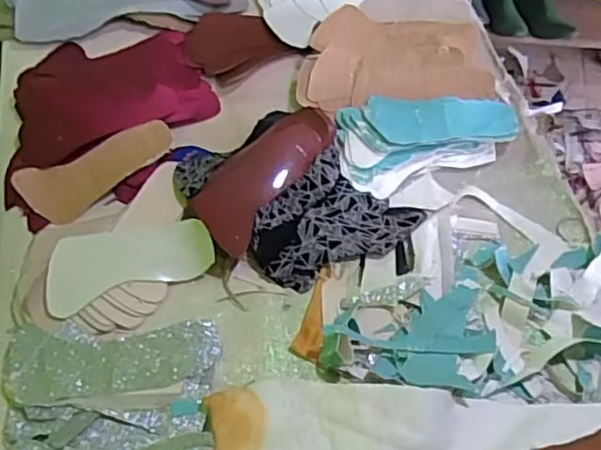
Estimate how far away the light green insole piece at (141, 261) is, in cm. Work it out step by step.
Edges: (46, 284), (209, 233)
Physical span ≈ 16.5 cm
Apparent span = sqrt((209 - 46)^2 + (284 - 233)^2) = 171 px
Focal length ≈ 630 px
Depth = focal length * physical span / apparent span = 630 * 16.5 / 171 = 60.8 cm
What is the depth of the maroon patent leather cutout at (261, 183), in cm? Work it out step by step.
Edges: (317, 109), (216, 241)
Physical span ≈ 17.5 cm
Apparent span = sqrt((317 - 216)^2 + (241 - 109)^2) = 166 px
Depth = focal length * physical span / apparent span = 630 * 17.5 / 166 = 66.4 cm
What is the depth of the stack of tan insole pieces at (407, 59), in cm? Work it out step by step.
Edges: (295, 96), (493, 76)
Physical span ≈ 23.8 cm
Apparent span = sqrt((493 - 295)^2 + (96 - 76)^2) = 199 px
Depth = focal length * physical span / apparent span = 630 * 23.8 / 199 = 75.3 cm
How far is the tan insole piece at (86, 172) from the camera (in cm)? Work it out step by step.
Edges: (17, 192), (172, 134)
Physical span ≈ 17.8 cm
Apparent span = sqrt((172 - 17)^2 + (192 - 134)^2) = 165 px
Depth = focal length * physical span / apparent span = 630 * 17.8 / 165 = 68.0 cm
